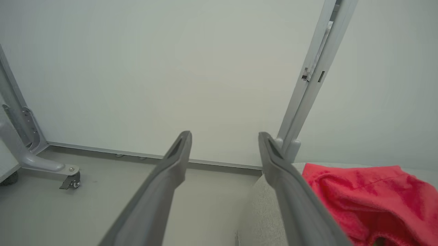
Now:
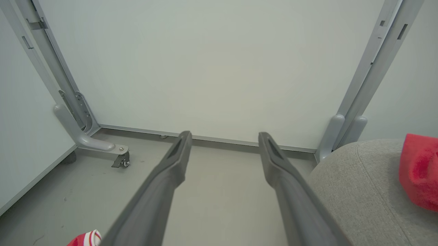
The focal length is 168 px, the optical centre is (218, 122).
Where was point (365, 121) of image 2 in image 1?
[299, 144]
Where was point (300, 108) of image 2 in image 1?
[247, 131]
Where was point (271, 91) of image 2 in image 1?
[222, 116]
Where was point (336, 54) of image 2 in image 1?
[273, 90]
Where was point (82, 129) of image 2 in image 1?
[27, 146]
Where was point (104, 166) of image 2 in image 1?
[50, 188]
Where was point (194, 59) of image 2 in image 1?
[152, 85]
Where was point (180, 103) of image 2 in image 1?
[137, 123]
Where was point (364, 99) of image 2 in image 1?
[296, 126]
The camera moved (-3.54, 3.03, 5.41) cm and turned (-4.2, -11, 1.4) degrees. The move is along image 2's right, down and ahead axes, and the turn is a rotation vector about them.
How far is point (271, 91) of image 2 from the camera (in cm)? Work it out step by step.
In image 1: (222, 116)
Lens distortion: small
With the camera's turn undone = (222, 116) rotated by (4.2, 11, -1.4) degrees = (255, 103)
Shift in x = 255 - 271 = -16 px
Pixels from centre = 255 - 218 = 37 px
Depth = (focal length · move right - pixels from centre · move ahead) / shift = (168 · (-3.54) - 37 · 5.41) / (-16) = (-594.72 - 200.17) / (-16) = -794.89 / (-16) = 49.7 cm
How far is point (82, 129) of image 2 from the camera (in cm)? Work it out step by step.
In image 1: (27, 146)
Lens distortion: too large to triangulate
Depth by eye ≈ 65.7 cm
